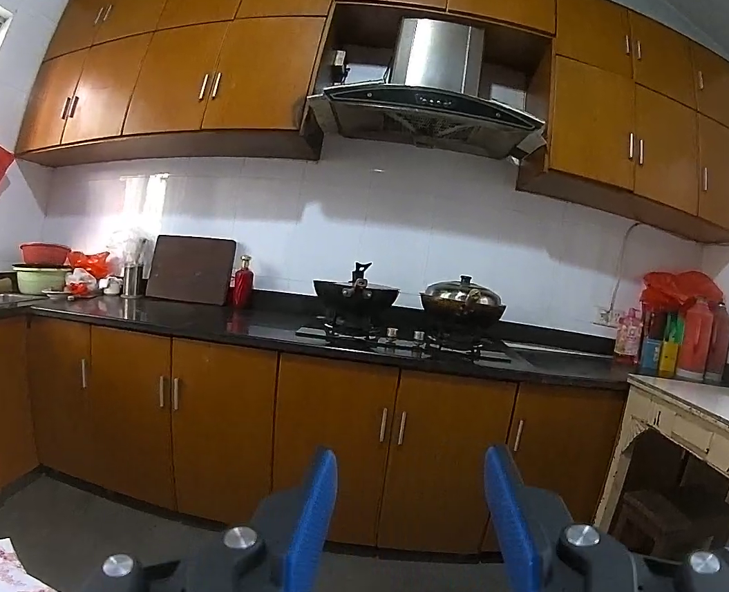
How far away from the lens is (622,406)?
1.233 m

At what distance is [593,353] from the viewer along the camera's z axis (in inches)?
69.72

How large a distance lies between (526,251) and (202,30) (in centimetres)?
175.2

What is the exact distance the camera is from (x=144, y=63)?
4.923ft

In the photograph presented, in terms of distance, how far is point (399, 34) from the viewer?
150.3cm

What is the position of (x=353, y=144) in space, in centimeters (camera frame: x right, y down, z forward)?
(-6.1, -68.9, 183.9)

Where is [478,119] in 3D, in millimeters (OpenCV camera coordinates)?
(386, -641, 1390)

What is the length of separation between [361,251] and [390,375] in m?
0.718

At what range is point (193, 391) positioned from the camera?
1.311 meters

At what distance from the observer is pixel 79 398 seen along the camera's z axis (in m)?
1.342

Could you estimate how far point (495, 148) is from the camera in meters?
1.670

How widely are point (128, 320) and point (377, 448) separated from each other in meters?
0.967

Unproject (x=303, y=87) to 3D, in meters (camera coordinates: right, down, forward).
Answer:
(-0.247, -0.793, 1.463)

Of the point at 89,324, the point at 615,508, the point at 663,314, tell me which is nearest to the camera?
the point at 615,508

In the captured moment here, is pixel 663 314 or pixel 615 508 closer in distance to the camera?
pixel 615 508

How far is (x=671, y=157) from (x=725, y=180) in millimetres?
347

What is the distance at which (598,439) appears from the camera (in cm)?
123.9

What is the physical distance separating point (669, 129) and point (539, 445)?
1.445 m

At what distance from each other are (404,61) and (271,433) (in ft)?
4.774

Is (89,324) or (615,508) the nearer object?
(615,508)

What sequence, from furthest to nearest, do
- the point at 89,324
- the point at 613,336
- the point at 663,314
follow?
1. the point at 613,336
2. the point at 663,314
3. the point at 89,324

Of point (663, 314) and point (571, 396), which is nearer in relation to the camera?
point (571, 396)

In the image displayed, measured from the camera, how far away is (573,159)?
1.413 metres
